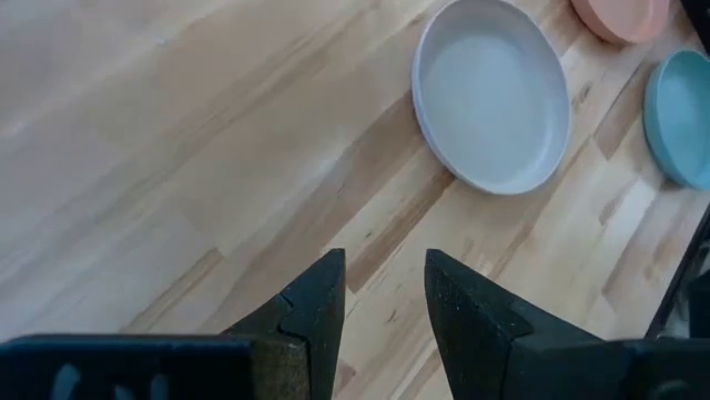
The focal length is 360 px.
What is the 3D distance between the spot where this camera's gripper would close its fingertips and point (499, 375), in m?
0.050

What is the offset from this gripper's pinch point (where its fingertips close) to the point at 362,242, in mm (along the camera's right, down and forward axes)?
(-6, 12, 175)

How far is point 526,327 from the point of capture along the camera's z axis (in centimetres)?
6.2

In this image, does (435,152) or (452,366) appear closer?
(452,366)

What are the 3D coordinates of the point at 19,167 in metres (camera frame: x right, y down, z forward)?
(-0.192, -0.021, 0.202)

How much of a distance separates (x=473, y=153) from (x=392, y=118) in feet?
0.291

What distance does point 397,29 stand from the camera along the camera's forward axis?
0.313m

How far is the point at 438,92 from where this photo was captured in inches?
12.81

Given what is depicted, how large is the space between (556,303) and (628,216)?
0.529ft

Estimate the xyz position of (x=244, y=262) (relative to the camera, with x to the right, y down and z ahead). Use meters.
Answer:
(-0.078, 0.041, 0.248)

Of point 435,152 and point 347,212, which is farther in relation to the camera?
point 435,152

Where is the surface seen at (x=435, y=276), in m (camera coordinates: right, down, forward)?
(0.020, 0.019, 0.094)

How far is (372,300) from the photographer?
0.934 ft

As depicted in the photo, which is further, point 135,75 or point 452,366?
point 135,75

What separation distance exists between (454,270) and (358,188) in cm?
20.2

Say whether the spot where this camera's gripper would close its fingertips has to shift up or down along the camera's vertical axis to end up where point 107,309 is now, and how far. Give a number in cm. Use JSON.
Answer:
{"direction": "down", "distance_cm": 4.5}

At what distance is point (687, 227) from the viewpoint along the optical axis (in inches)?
18.79

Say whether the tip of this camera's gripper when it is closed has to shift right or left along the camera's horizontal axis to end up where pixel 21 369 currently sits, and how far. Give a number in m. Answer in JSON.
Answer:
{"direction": "left", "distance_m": 0.042}

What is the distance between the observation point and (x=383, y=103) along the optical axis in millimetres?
302

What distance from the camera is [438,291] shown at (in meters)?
0.092

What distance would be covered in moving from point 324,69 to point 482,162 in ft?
0.553

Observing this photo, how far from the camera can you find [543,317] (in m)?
0.066

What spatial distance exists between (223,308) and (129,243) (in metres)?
0.071

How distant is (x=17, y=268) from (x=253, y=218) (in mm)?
131

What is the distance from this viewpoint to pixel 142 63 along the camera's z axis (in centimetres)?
23.1

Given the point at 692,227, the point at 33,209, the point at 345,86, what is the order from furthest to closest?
the point at 692,227
the point at 345,86
the point at 33,209

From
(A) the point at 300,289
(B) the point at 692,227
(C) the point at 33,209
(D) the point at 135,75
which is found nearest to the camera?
(A) the point at 300,289
